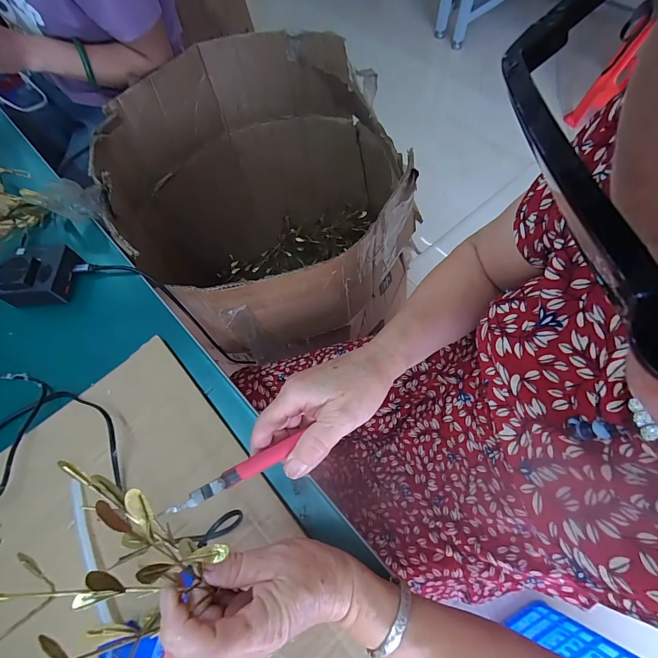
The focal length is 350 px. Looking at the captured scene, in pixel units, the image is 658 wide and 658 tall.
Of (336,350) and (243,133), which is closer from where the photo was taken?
(336,350)

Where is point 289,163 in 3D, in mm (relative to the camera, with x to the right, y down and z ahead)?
(-121, -510, 1080)

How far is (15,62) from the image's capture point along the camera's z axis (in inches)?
27.83

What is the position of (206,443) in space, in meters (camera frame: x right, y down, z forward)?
(-0.128, 0.119, 0.365)

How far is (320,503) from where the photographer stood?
342 millimetres

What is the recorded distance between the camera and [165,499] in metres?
0.342

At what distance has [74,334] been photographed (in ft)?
1.585

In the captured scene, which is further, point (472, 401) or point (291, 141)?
point (291, 141)

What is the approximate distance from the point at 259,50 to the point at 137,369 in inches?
34.24

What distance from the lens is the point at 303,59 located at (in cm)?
86.3

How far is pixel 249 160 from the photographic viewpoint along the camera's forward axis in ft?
3.531

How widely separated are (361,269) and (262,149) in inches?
28.07

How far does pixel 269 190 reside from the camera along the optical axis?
1.143 m

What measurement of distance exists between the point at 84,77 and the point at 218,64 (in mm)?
310

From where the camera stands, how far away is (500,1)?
6.026 feet

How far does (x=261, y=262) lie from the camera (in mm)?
1268

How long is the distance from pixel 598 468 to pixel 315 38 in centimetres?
97.3

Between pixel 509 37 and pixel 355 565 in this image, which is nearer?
pixel 355 565

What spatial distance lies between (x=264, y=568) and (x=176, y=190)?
0.993 metres

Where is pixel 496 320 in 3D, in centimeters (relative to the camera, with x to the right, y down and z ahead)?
(13.5, -0.7, 28.0)

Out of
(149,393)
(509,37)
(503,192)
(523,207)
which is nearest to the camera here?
(523,207)

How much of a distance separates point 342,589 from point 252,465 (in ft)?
0.349

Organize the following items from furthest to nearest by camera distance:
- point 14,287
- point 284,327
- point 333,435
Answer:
1. point 284,327
2. point 14,287
3. point 333,435
